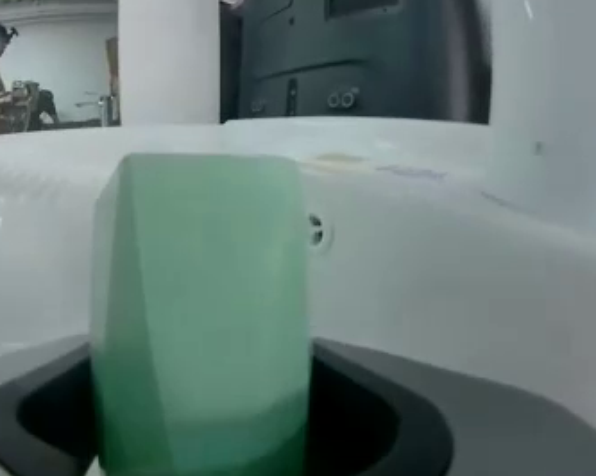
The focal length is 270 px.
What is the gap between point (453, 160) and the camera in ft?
0.538

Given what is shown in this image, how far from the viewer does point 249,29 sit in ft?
1.699

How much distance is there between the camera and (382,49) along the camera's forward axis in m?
0.348

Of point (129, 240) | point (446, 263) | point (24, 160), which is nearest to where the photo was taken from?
point (129, 240)

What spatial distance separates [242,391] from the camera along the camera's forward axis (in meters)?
0.075

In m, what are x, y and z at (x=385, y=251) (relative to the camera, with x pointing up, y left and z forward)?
(-0.007, -0.041, 0.133)

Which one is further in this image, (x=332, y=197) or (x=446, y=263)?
(x=332, y=197)

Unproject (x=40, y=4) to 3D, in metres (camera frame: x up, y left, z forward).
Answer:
(2.973, 3.002, 1.579)

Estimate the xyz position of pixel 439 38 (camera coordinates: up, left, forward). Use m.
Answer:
(0.251, -0.208, 0.308)

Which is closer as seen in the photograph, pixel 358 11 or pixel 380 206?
pixel 380 206

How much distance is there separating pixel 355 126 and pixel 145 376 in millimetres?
236

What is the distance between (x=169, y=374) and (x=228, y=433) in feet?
0.091

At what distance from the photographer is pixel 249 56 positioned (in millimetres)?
542

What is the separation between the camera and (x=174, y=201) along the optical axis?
0.210 feet

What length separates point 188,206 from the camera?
0.065 meters

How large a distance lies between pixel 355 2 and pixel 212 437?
513mm

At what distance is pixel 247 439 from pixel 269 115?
1.864 feet

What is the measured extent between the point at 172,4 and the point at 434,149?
632mm

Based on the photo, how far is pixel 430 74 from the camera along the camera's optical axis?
1.069ft

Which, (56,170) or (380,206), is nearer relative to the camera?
(380,206)

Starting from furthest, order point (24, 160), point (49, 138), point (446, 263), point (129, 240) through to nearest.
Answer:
point (49, 138)
point (24, 160)
point (446, 263)
point (129, 240)

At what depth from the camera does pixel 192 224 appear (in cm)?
6.7
